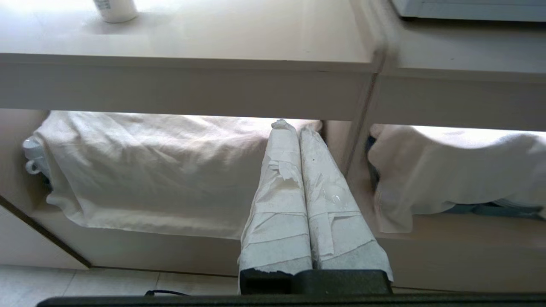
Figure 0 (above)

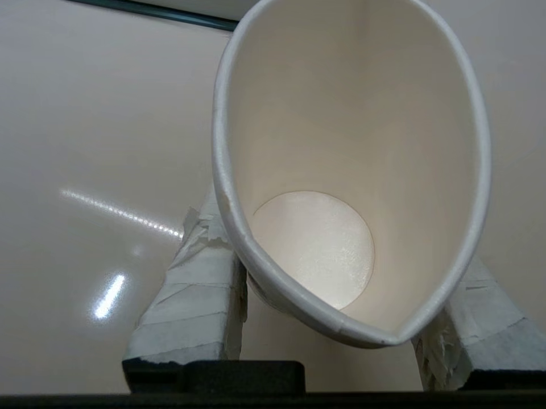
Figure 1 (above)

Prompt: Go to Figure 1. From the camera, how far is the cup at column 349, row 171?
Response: 16.0cm

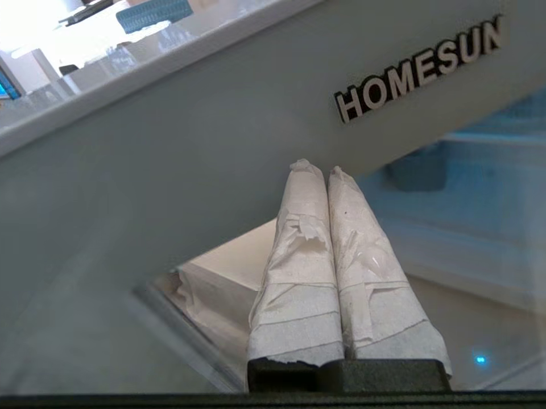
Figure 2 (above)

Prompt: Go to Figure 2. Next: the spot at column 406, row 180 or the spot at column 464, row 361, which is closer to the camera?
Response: the spot at column 464, row 361

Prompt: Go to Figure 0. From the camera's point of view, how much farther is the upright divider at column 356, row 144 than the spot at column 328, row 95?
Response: 8.1cm

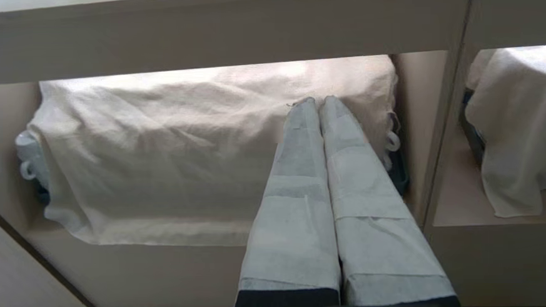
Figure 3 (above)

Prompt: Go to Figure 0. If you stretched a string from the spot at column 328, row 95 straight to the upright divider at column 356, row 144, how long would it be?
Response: 12.3cm

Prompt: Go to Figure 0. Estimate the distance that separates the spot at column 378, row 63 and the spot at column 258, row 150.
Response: 36.7cm

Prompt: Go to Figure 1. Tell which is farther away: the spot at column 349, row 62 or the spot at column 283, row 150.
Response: the spot at column 283, row 150

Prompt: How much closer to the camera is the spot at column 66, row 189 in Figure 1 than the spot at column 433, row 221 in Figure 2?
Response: 30.3cm

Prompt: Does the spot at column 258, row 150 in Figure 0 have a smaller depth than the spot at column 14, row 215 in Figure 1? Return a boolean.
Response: false

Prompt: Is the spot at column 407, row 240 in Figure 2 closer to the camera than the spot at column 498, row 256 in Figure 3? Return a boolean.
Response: true

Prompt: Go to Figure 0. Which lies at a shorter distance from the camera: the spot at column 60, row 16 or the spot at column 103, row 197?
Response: the spot at column 60, row 16

